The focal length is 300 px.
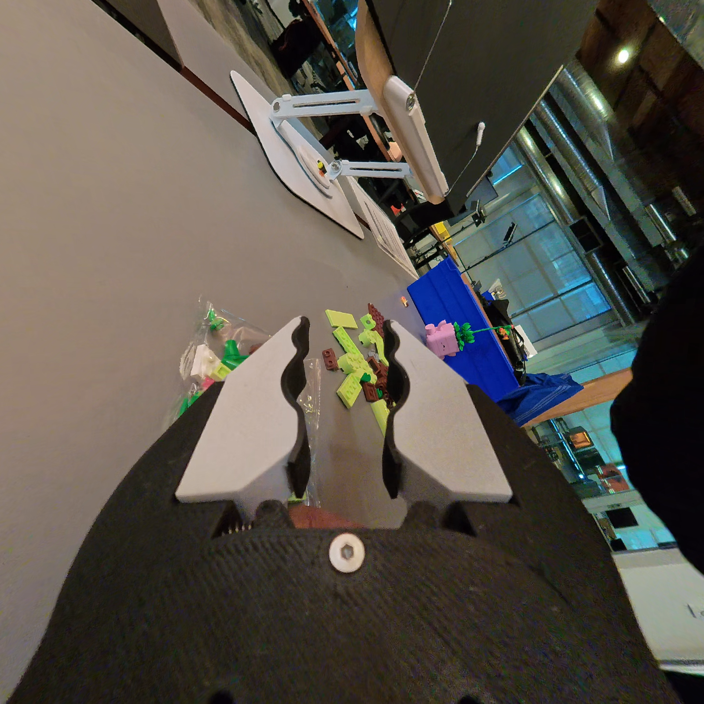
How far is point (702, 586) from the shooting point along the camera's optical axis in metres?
2.184

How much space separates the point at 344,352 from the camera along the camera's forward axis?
259 millimetres

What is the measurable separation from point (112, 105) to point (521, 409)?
235.9cm

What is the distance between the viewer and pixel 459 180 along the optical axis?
46.4cm

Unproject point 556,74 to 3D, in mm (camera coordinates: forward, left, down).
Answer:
(457, -316, -429)

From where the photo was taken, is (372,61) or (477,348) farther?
(477,348)

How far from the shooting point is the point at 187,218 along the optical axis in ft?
0.567

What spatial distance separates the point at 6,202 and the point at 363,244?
432mm

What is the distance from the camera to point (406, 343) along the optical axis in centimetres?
11.5

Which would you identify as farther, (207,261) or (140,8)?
(140,8)

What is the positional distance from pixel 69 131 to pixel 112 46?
107 mm

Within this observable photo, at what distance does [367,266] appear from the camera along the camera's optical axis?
45.1 centimetres

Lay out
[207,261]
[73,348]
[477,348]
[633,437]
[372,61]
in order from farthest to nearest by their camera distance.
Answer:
[477,348]
[372,61]
[633,437]
[207,261]
[73,348]

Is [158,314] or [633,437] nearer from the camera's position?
[158,314]

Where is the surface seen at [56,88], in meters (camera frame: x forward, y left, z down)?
(0.138, 0.138, -0.123)

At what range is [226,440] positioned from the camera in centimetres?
7.5

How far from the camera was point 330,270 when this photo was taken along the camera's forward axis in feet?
1.042

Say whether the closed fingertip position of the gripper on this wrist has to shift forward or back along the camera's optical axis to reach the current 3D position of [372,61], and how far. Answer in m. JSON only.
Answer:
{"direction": "forward", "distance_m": 0.078}

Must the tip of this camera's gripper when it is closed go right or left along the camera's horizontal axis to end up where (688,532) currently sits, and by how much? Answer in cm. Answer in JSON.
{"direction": "right", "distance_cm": 20.4}

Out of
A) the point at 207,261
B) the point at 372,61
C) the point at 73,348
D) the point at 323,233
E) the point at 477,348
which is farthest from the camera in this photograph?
the point at 477,348

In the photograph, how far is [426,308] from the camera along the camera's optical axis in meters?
0.604

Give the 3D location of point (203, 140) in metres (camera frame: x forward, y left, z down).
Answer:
(0.224, 0.113, -0.160)

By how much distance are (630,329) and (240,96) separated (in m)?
6.677

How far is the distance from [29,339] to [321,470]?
13.5 centimetres

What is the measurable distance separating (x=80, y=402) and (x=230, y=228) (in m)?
0.149

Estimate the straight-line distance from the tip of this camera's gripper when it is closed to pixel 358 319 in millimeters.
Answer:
172

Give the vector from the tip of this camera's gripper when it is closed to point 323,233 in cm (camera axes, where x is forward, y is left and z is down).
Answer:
(20.2, 3.4, -12.7)
